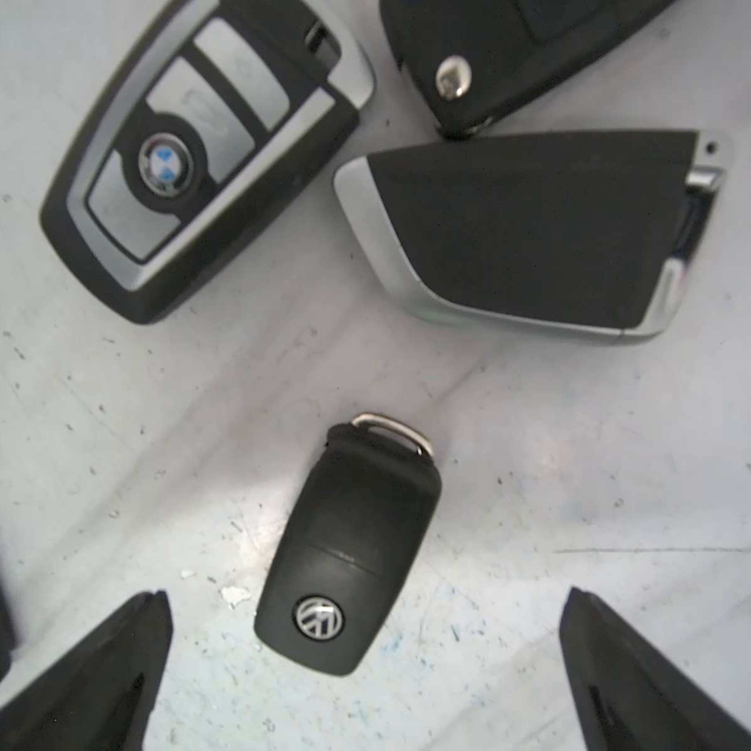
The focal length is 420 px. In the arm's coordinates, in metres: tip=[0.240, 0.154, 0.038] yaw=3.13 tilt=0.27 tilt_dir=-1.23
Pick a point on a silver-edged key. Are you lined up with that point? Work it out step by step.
Silver-edged key: pixel (529, 235)
Spot straight below the gripper: (371, 584)
Error right in the picture ≈ 0.032 m
Error up in the picture ≈ 0.077 m
Picture right, in the arm's axes = (cos(yaw), sin(yaw)) = (cos(3.13), sin(3.13)) = (-1.000, 0.012)
Picture up, in the arm's axes = (-sin(yaw), cos(yaw)) = (-0.012, -1.000)
Move = error right × picture right + error up × picture up = 0.032 × (-1.000, 0.012) + 0.077 × (-0.012, -1.000) = (-0.033, -0.077) m
Goal = tip + move = (0.240, 0.154) + (-0.033, -0.077) = (0.207, 0.077) m
Length of the move = √((-0.033)² + (-0.077)²) = 0.084 m
Lined up (within 0.02 m)? 0.084 ≥ 0.02, so no
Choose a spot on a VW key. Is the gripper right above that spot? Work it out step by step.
VW key: pixel (353, 552)
Spot straight below the gripper: (371, 584)
Error right in the picture ≈ -0.005 m
Error up in the picture ≈ 0.008 m
Picture right, in the arm's axes = (cos(yaw), sin(yaw)) = (cos(3.13), sin(3.13)) = (-1.000, 0.012)
Picture up, in the arm's axes = (-sin(yaw), cos(yaw)) = (-0.012, -1.000)
Move = error right × picture right + error up × picture up = -0.005 × (-1.000, 0.012) + 0.008 × (-0.012, -1.000) = (0.005, -0.008) m
Goal = tip + move = (0.240, 0.154) + (0.005, -0.008) = (0.245, 0.146) m
Length of the move = √(0.005² + (-0.008)²) = 0.009 m
Lined up (within 0.02 m)? 0.009 < 0.02, so yes
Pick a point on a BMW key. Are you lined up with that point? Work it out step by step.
BMW key: pixel (203, 163)
Spot straight below the gripper: (371, 584)
Error right in the picture ≈ -0.035 m
Error up in the picture ≈ 0.091 m
Picture right, in the arm's axes = (cos(yaw), sin(yaw)) = (cos(3.13), sin(3.13)) = (-1.000, 0.012)
Picture up, in the arm's axes = (-sin(yaw), cos(yaw)) = (-0.012, -1.000)
Move = error right × picture right + error up × picture up = -0.035 × (-1.000, 0.012) + 0.091 × (-0.012, -1.000) = (0.034, -0.091) m
Goal = tip + move = (0.240, 0.154) + (0.034, -0.091) = (0.274, 0.063) m
Length of the move = √(0.034² + (-0.091)²) = 0.097 m
Lined up (within 0.02 m)? 0.097 ≥ 0.02, so no
